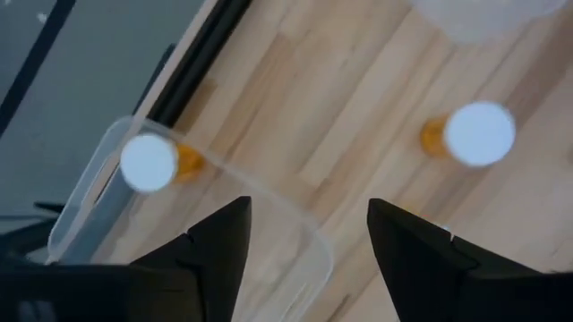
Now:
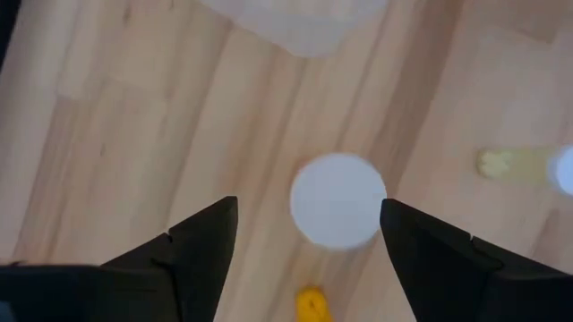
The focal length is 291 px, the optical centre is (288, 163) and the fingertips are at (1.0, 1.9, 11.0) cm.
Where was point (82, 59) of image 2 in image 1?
[301, 10]
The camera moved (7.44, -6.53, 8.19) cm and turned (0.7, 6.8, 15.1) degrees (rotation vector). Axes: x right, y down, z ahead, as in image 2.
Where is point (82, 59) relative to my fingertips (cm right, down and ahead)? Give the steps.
In image 1: (301, 10)
Lens distortion: small
With the camera's turn undone = (301, 10) rotated by (-0.7, -6.8, -15.1) degrees = (227, 19)
Disparity in x = 227 − 82 = 145 px
Pixels from centre = 227 − 288 = -61 px
Depth = (focal length × move right − pixels from centre × move ahead) ÷ disparity = (291 × 7.44 − (-61) × 8.19) ÷ 145 = (2165.04 − (-499.59)) ÷ 145 = 2664.63 ÷ 145 = 18.4 cm
Right of the camera ≈ -13.2 cm
Down from the camera ≈ -6.7 cm
From the fingertips = (right, down, depth) − fingertips = (-13.2, -6.7, 18.4) − (1.0, 1.9, 11.0) = (-14.2, -8.6, 7.4) cm
Would closing now pinch that exact spot? no
